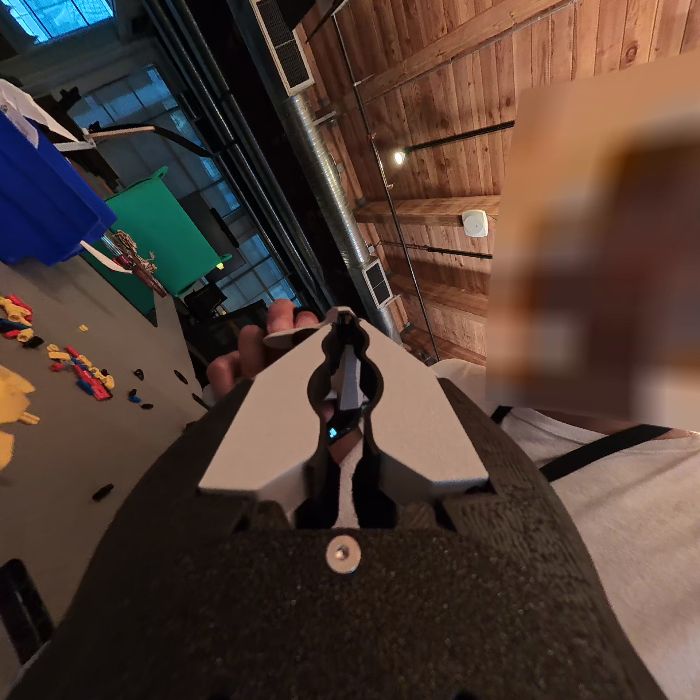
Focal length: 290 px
Operator: Determine the distance from the surface at (476, 189) to the surface at (568, 20). Tell me briefly.
Robot: Just about 1.23 m.
Operator: Determine the distance from the surface at (468, 474) to the surface at (202, 443). Tell me briefly.
Robot: Just about 0.06 m.
Operator: Determine the distance from the surface at (204, 48) to the surface at (417, 16). Tell me briefly.
Robot: Just about 3.39 m.
Operator: Find the distance between the surface at (3, 551) and the camera. Tell me briefly.
Robot: It's roughly 0.13 m from the lens.
Operator: the depth at the surface at (417, 16)? Tell me briefly.
Robot: Estimated at 2.36 m.
Operator: Can you tell how far the surface at (476, 189) is from the camera? Tell me briefly.
Robot: Approximately 2.93 m.
Operator: please estimate depth for the surface at (468, 474)
Tell me briefly.
Robot: Roughly 0.07 m from the viewpoint.
